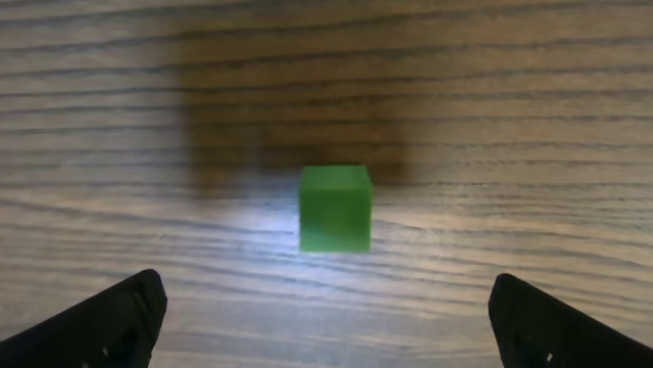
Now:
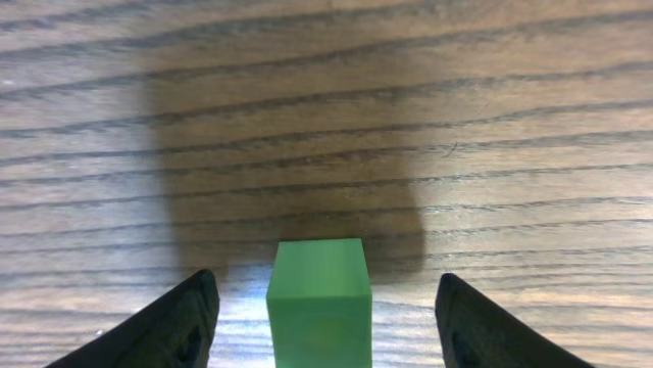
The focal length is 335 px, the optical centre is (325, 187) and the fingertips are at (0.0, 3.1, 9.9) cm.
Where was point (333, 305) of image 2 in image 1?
[343, 196]
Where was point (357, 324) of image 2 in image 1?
[360, 211]
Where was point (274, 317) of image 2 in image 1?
[302, 204]
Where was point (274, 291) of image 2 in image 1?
[305, 185]
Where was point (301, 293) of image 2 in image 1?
[323, 186]
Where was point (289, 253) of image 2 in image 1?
[312, 171]
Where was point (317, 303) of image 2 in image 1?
[332, 194]
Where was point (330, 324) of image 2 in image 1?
[340, 211]
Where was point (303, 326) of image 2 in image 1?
[321, 212]
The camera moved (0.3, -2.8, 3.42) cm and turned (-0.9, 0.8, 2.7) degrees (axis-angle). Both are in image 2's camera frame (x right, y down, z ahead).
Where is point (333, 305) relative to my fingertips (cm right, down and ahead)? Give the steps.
In image 1: (343, 196)
Lens distortion: small
Corrected for the turn = (343, 196) rotated by (0.9, -0.8, -2.7) degrees = (339, 190)
Disparity in y = 190 - 305 = -115 px
Pixels from centre = 190 - 187 = 3 px
Depth = (focal length * move down - pixels from centre * move ahead) / disparity = (335 * (-2.8) - 3 * 3.42) / (-115) = (-938 - 10.26) / (-115) = -948.26 / (-115) = 8.2 cm
Right of the camera = (x - centre x) * depth / focal length = (333 - 325) * 8.2 / 335 = 0.2 cm
Down from the camera = (y - centre y) * depth / focal length = (305 - 187) * 8.2 / 335 = 2.9 cm
Offset = (right, down, depth) - fingertips = (0.2, 2.9, 8.2) - (0.0, 3.1, 9.9) = (0.2, -0.2, -1.7) cm
Between the fingers? yes
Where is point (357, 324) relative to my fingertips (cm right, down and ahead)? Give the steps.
In image 1: (360, 211)
Lens distortion: small
Corrected for the turn = (360, 211) rotated by (0.9, -0.8, -2.7) degrees = (356, 204)
Disparity in y = 204 - 324 = -120 px
Pixels from centre = 204 - 187 = 17 px
Depth = (focal length * move down - pixels from centre * move ahead) / disparity = (335 * (-2.8) - 17 * 3.42) / (-120) = (-938 - 58.14) / (-120) = -996.14 / (-120) = 8.3 cm
Right of the camera = (x - centre x) * depth / focal length = (357 - 325) * 8.3 / 335 = 0.8 cm
Down from the camera = (y - centre y) * depth / focal length = (324 - 187) * 8.3 / 335 = 3.4 cm
Offset = (right, down, depth) - fingertips = (0.8, 3.4, 8.3) - (0.0, 3.1, 9.9) = (0.8, 0.3, -1.6) cm
Between the fingers? yes
